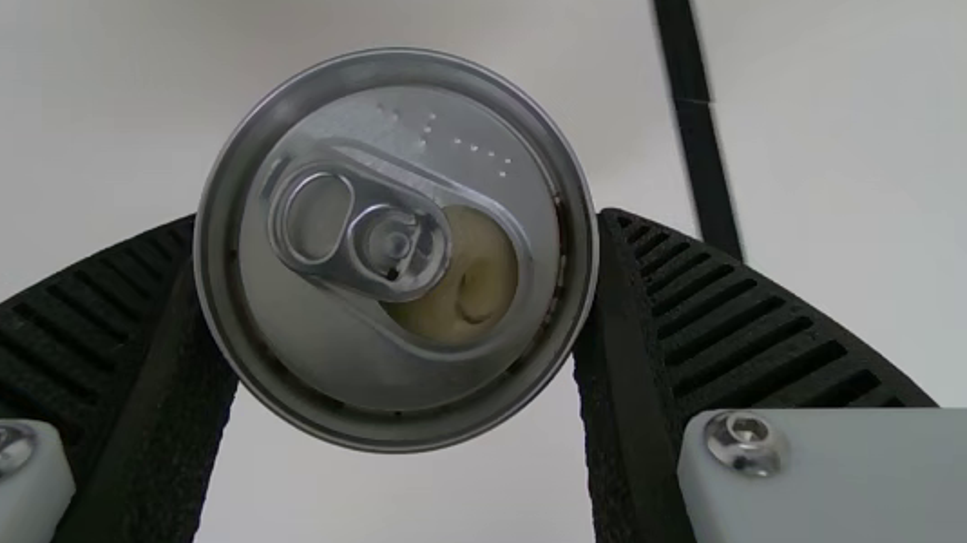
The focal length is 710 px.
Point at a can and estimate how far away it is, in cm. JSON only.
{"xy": [395, 248], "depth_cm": 9.4}
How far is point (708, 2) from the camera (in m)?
0.334
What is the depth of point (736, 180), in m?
0.321
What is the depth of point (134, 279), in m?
0.097
